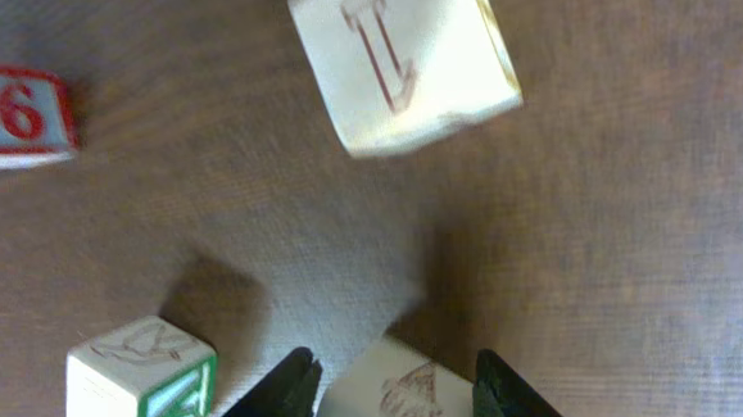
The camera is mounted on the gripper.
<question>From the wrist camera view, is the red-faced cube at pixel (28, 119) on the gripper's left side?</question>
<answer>Yes.</answer>
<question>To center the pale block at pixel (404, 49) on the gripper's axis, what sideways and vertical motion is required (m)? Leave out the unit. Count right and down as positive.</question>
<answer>(0.002, -0.068)</answer>
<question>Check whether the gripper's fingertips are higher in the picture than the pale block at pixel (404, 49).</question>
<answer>No.</answer>
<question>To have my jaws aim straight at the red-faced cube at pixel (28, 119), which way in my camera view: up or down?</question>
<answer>up</answer>
